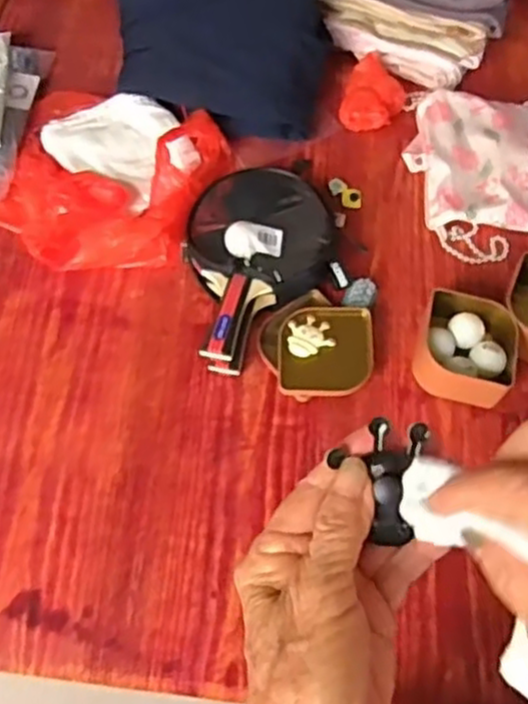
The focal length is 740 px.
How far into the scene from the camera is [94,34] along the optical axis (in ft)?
3.344

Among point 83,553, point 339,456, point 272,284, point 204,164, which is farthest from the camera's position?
point 204,164

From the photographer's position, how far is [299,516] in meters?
0.312

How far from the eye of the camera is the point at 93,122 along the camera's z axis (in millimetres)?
917

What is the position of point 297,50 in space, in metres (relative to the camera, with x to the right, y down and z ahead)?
(0.040, -0.368, 0.889)

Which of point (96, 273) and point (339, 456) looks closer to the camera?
point (339, 456)

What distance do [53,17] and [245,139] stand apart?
0.355 metres

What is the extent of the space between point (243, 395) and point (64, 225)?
10.58 inches

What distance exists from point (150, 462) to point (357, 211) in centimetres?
38.8

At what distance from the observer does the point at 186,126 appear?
35.21 inches

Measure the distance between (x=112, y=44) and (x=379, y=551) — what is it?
2.936ft

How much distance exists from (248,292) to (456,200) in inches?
10.91

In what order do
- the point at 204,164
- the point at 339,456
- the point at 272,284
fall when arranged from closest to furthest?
the point at 339,456 < the point at 272,284 < the point at 204,164

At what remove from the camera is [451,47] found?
932 mm

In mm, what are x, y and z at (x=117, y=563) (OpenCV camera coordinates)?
(-139, 201, 721)

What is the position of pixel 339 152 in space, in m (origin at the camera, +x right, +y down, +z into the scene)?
(0.096, -0.255, 0.935)

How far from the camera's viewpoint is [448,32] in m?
0.935

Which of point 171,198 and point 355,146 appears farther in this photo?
point 355,146

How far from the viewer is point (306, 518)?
1.019 feet

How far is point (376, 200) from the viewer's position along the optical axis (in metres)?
0.906

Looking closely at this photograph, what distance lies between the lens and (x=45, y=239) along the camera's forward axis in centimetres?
81.1

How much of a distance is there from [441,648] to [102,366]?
0.566 meters

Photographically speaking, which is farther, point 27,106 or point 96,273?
point 27,106
